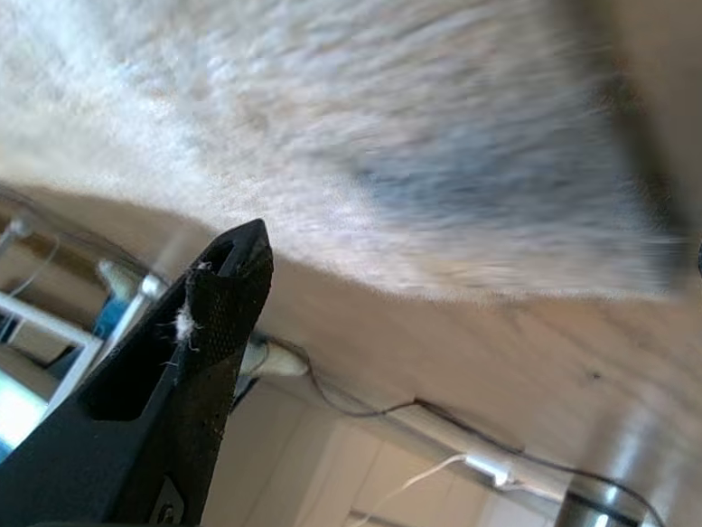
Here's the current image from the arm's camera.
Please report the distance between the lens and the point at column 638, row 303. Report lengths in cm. 17.3 centimetres
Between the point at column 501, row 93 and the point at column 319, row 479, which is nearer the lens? The point at column 501, row 93
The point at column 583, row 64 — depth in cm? 9.3 centimetres
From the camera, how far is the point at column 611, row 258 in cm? 15.4 centimetres
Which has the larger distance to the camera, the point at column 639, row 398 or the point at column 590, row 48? The point at column 639, row 398
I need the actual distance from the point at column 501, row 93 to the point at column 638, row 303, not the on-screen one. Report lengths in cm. 9.8 centimetres
